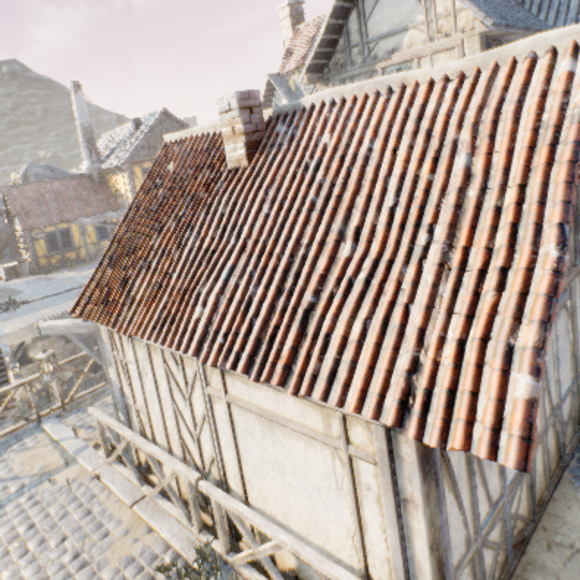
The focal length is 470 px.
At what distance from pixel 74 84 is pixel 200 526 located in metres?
31.7

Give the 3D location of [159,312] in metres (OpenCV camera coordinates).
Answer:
(-1.97, 0.31, 6.93)

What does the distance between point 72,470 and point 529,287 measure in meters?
8.67

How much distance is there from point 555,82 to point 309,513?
5267mm

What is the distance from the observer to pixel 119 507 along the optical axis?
8.09 m

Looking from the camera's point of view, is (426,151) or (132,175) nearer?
(426,151)

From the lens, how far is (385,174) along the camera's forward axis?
18.3ft

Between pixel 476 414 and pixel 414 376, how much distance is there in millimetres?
569

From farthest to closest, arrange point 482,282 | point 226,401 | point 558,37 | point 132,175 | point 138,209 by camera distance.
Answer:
1. point 132,175
2. point 138,209
3. point 226,401
4. point 558,37
5. point 482,282

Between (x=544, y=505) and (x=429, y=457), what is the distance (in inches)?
142

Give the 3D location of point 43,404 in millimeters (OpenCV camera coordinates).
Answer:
(-9629, 4417, 17889)

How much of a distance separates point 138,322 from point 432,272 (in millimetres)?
4464

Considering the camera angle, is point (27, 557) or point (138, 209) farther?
point (138, 209)

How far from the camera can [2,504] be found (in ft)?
27.7

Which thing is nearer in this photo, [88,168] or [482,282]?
[482,282]

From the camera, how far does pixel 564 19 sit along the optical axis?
1288 centimetres

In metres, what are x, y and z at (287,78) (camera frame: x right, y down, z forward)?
(-0.21, -14.19, 30.14)

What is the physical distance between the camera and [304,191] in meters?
6.27

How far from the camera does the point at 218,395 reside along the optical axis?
20.4 ft

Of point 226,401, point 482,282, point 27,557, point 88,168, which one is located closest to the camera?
point 482,282

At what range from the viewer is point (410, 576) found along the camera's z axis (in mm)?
5017

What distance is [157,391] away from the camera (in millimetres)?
7395

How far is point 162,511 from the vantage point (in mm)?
7822
